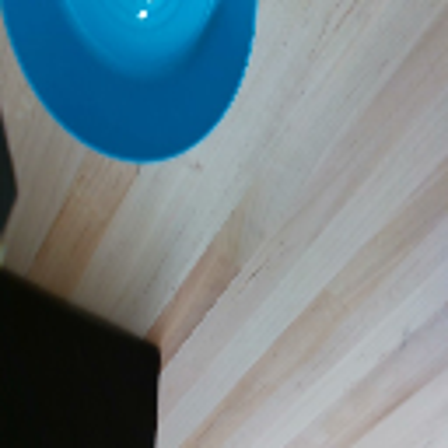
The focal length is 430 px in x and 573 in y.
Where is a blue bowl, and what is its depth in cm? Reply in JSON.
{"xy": [138, 82], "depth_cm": 25.0}
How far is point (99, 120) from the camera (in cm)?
23.2
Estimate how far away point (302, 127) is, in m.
0.281
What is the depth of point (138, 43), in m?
0.247
